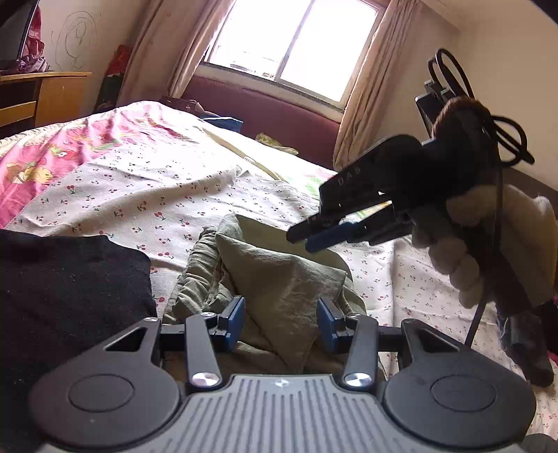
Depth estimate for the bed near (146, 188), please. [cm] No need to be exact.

33 centimetres.

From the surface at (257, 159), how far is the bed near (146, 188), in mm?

527 millimetres.

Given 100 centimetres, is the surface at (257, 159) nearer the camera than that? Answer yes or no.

Yes.

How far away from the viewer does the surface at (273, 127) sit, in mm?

2030 millimetres.

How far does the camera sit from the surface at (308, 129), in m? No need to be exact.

2.06 metres.

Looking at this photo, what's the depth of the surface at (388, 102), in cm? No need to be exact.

206 centimetres.

